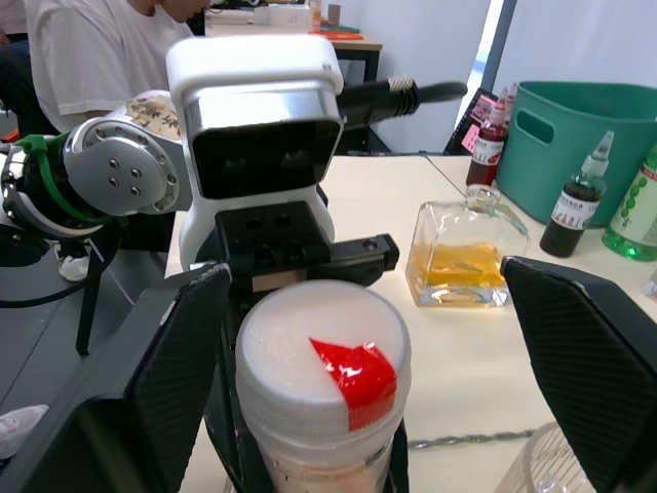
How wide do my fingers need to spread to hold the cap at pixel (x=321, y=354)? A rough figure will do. About 4 centimetres.
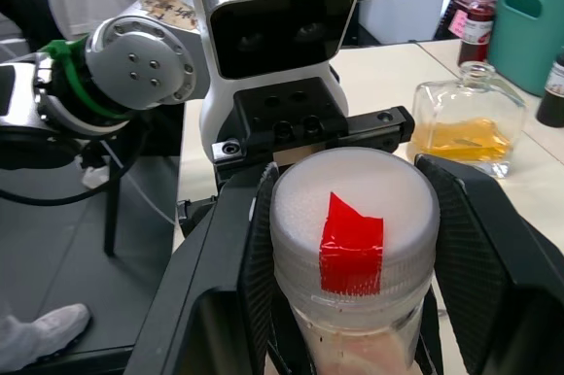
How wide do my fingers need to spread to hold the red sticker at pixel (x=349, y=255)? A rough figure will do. About 1 centimetre.
